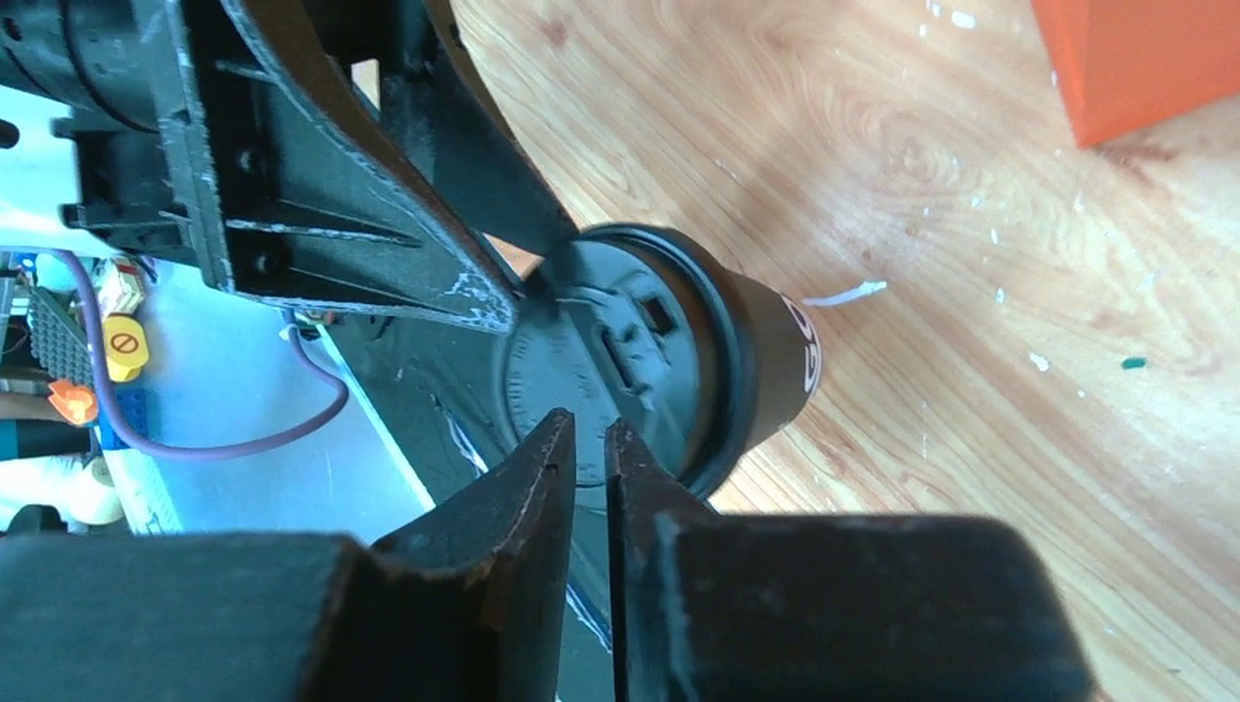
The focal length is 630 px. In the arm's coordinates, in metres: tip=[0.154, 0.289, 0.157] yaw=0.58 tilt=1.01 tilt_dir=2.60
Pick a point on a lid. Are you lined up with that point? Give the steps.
Lid: pixel (614, 360)
Spot straight below the gripper: (796, 386)
Error right in the picture ≈ -0.009 m
Error up in the picture ≈ 0.014 m
Picture right, in the arm's axes = (cos(yaw), sin(yaw)) = (cos(0.58), sin(0.58)) = (0.836, 0.548)
Picture up, in the arm's axes = (-sin(yaw), cos(yaw)) = (-0.548, 0.836)
Move = error right × picture right + error up × picture up = -0.009 × (0.836, 0.548) + 0.014 × (-0.548, 0.836) = (-0.015, 0.007) m
New position = tip + move = (0.154, 0.289) + (-0.015, 0.007) = (0.139, 0.296) m
Length of the move = √((-0.015)² + 0.007²) = 0.017 m
Lined up (within 0.02 m)? 0.017 < 0.02, so yes
